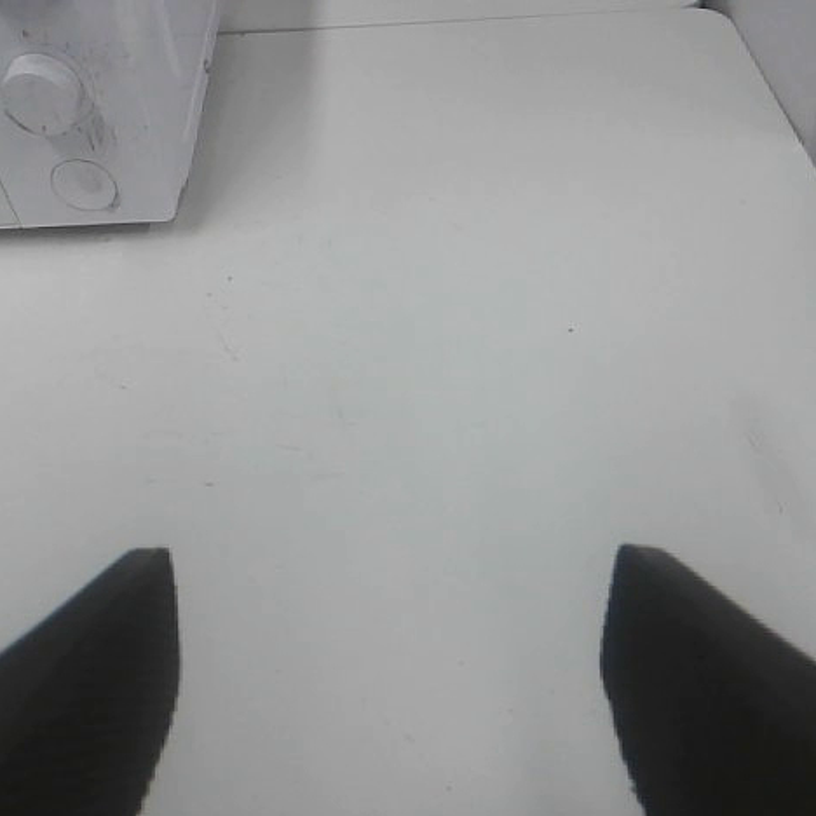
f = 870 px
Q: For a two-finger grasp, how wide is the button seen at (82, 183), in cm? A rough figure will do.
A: approximately 4 cm
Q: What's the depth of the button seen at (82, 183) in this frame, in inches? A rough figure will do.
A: approximately 20 in
